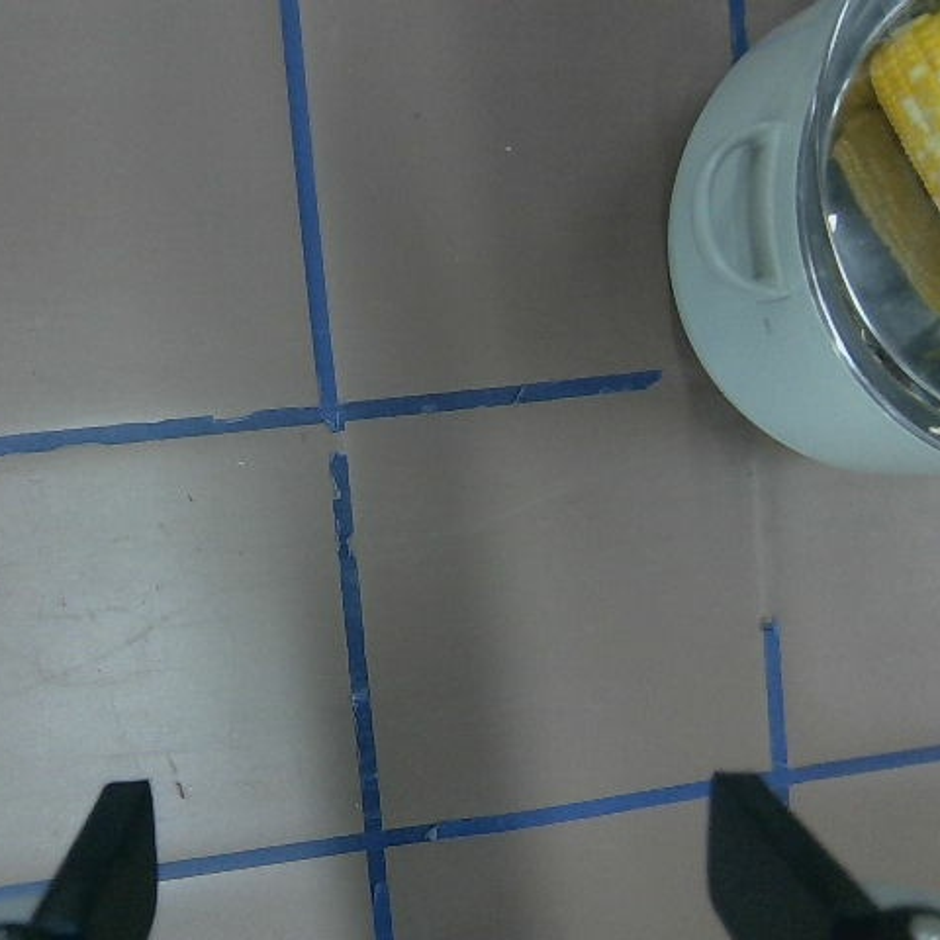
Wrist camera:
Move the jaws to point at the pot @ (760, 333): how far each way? 173 millimeters right; 94 millimeters up
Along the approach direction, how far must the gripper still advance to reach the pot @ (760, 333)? 263 millimeters
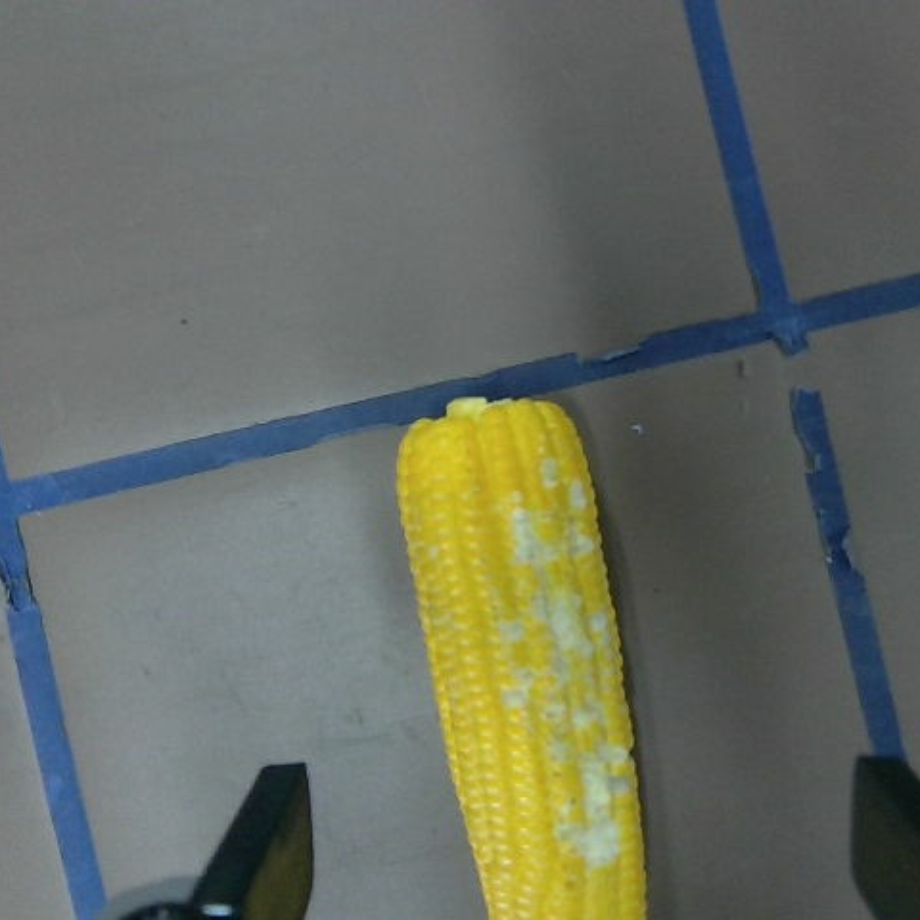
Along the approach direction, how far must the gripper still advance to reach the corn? 60 millimeters
